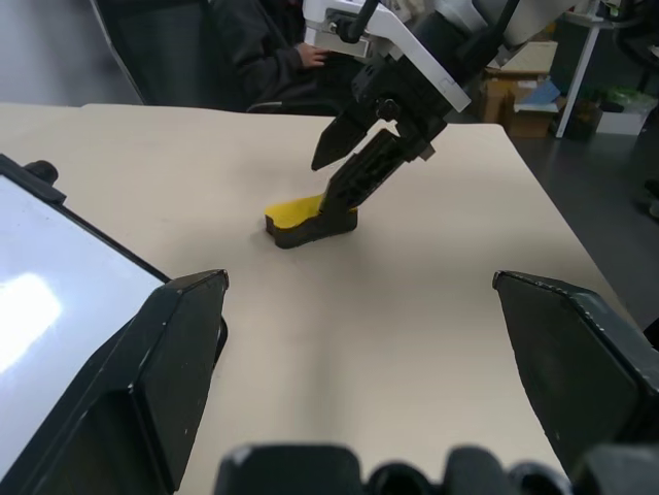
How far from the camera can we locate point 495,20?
8.98 inches

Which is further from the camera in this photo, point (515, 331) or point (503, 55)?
point (503, 55)

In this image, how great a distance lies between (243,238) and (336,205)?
0.08 m

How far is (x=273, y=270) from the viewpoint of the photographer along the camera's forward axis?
0.29 meters

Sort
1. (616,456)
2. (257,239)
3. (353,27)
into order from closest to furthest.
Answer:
(616,456) < (353,27) < (257,239)

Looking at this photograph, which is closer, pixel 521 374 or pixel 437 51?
pixel 521 374

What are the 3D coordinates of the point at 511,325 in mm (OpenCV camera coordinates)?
(43, 18, 95)

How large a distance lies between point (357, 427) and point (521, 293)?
135mm

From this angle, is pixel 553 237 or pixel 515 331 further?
pixel 553 237

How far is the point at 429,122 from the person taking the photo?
25.1cm

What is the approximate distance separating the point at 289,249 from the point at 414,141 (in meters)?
0.12

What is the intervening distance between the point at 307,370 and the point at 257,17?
105.0 cm

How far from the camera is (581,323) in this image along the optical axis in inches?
2.73

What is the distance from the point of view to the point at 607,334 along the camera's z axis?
0.214 ft

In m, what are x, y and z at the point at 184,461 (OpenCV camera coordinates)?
(-0.026, 0.038, 0.072)

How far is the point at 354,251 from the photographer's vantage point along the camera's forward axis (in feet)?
1.03

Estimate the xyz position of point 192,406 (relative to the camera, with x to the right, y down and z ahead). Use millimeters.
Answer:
(-26, 30, 76)

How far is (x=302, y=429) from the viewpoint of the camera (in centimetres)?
19.8

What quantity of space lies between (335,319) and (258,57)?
0.97 metres

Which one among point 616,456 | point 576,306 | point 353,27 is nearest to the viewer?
point 616,456

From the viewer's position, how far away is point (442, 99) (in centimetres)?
24.0

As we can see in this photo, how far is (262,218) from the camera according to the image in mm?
349

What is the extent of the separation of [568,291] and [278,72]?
111.4 centimetres
